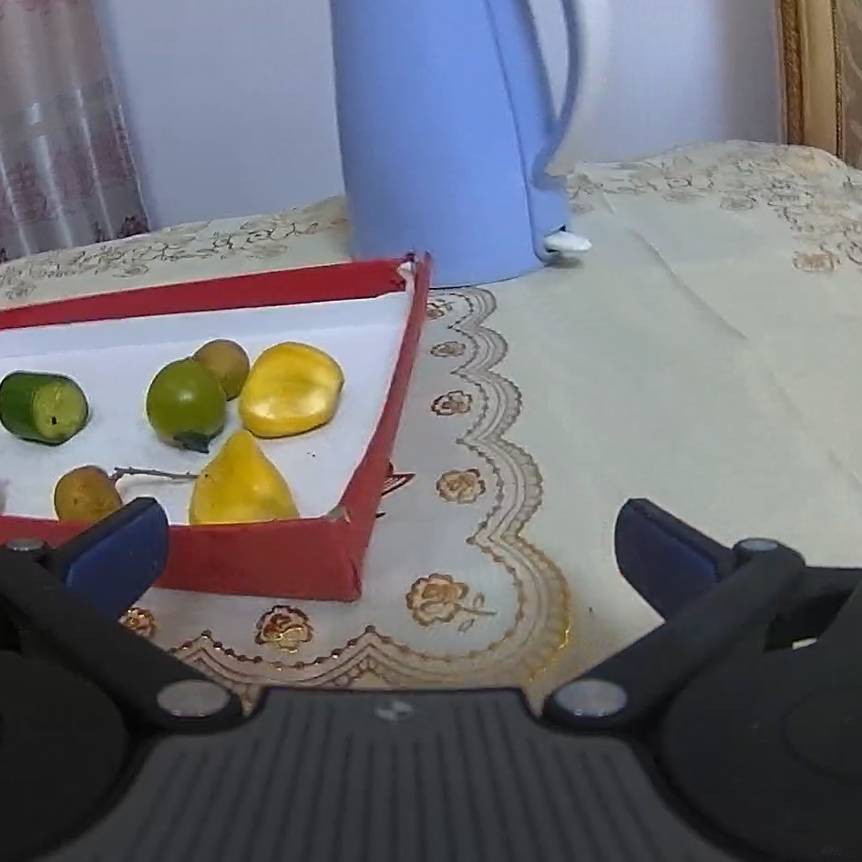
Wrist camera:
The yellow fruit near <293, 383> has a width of 39 mm.
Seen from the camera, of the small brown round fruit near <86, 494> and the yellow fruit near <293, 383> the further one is the yellow fruit.
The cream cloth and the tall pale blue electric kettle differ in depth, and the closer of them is the cream cloth.
